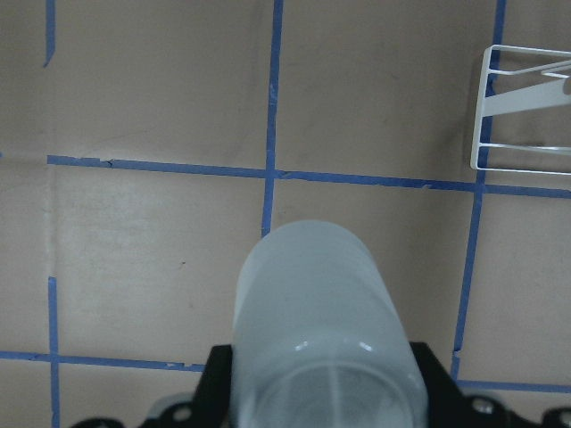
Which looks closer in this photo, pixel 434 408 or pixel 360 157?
pixel 434 408

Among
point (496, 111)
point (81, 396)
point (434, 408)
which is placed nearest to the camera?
point (434, 408)

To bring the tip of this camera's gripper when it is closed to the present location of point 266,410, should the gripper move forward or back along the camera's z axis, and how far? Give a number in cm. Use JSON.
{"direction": "back", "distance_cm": 4.6}

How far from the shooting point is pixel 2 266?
50.5 centimetres

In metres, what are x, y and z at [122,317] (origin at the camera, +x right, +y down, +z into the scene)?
(-0.201, 0.127, 0.507)

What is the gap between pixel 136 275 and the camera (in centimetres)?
49.7

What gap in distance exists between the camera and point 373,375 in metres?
0.11

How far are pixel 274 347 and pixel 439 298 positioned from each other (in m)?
0.41

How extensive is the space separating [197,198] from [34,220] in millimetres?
201

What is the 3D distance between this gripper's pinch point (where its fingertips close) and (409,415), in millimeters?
50

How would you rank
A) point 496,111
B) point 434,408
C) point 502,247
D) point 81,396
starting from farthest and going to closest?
point 81,396 → point 502,247 → point 496,111 → point 434,408

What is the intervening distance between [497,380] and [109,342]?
0.47 metres

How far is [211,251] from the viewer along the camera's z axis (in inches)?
19.13

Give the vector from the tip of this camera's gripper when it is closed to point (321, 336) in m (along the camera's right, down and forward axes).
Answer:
(-0.003, -0.025, -0.049)

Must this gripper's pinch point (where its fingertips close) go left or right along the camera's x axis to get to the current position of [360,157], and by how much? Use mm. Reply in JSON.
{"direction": "right", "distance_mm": 69}

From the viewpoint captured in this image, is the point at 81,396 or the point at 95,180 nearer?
the point at 95,180

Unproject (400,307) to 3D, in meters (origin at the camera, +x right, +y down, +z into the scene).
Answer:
(0.131, 0.108, 0.483)

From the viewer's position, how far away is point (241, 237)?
0.48 m

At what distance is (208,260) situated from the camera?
488mm

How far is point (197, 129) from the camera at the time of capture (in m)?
0.47

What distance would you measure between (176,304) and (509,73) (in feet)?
1.49

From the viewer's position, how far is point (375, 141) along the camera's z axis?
1.491ft

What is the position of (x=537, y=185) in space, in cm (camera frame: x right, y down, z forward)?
(27.3, -3.2, 45.1)

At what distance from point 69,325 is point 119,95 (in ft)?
0.94

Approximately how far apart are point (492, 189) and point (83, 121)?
46.3 centimetres

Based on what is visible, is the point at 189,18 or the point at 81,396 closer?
the point at 189,18

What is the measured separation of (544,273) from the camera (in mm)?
466
